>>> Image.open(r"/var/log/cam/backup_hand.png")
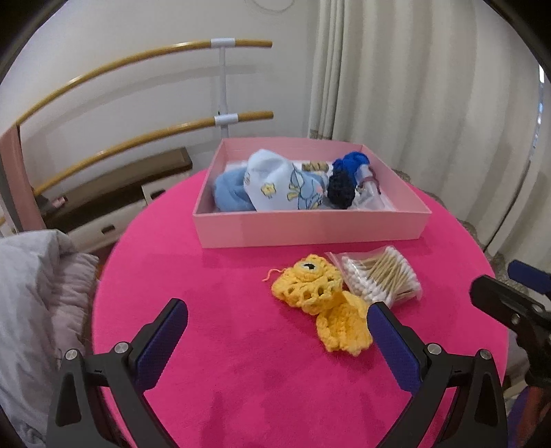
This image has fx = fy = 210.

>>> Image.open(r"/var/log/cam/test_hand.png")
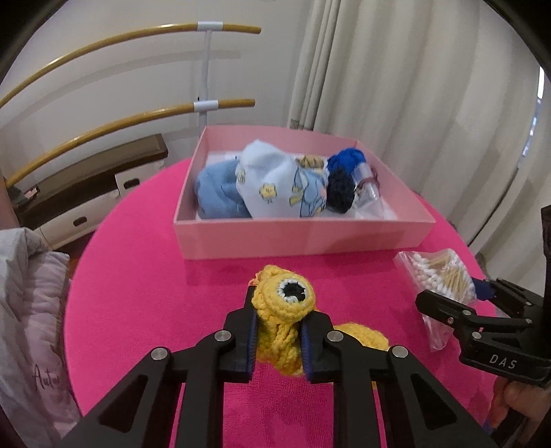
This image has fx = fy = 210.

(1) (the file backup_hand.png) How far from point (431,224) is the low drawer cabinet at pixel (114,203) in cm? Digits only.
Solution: 125.9
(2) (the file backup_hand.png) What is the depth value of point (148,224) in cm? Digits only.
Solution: 28.1
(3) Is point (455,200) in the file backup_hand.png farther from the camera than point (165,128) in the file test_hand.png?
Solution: no
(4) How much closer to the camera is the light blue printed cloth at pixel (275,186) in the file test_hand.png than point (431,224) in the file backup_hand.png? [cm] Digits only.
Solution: 11.2
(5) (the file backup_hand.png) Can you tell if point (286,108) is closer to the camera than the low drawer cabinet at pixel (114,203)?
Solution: no
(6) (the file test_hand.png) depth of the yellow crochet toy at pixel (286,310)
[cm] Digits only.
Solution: 8.7
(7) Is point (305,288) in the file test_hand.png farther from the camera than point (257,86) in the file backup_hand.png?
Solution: no
